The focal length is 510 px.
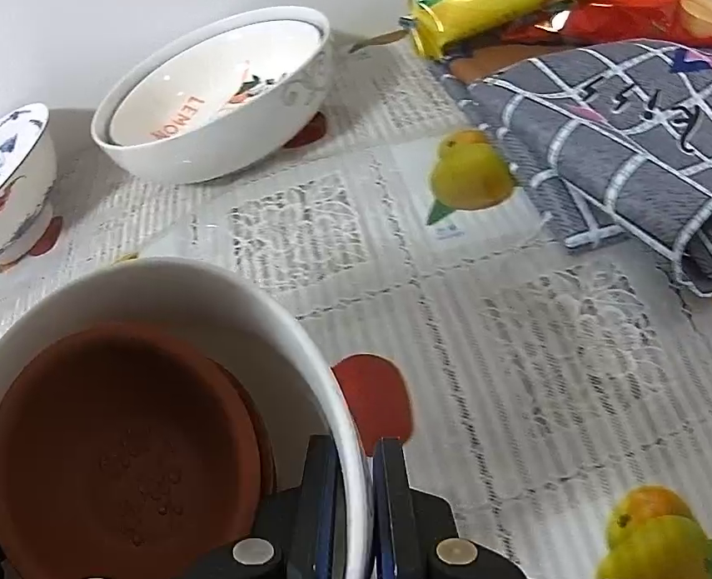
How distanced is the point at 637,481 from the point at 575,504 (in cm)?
3.0

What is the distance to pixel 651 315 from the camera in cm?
22.2

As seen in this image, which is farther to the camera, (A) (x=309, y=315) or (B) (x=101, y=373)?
(A) (x=309, y=315)

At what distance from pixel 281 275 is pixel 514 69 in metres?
0.194

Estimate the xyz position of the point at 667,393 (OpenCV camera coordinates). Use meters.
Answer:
(0.142, 0.045, 0.200)

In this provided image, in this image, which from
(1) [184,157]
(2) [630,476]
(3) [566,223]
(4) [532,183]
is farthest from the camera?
(1) [184,157]

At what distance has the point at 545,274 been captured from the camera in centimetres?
25.2

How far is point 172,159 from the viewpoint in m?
0.311

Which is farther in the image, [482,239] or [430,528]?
[482,239]

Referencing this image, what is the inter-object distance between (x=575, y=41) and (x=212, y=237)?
1.049 feet

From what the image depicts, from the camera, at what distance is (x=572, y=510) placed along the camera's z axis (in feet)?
0.601

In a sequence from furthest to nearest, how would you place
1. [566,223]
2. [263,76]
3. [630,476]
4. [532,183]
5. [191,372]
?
[263,76]
[532,183]
[566,223]
[630,476]
[191,372]

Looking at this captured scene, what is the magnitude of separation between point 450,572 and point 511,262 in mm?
212

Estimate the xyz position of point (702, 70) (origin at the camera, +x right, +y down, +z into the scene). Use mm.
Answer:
(227, -149, 260)

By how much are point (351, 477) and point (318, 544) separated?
1.4 centimetres

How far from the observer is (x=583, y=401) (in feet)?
0.690

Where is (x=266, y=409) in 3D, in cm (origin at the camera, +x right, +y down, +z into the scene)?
(-2.3, 3.0, 12.7)

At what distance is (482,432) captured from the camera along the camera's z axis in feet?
0.700

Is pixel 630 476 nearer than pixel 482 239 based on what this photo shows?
Yes

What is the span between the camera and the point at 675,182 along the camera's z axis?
0.187 meters

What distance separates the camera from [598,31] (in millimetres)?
336

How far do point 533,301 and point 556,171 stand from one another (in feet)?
0.223

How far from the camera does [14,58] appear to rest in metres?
0.383
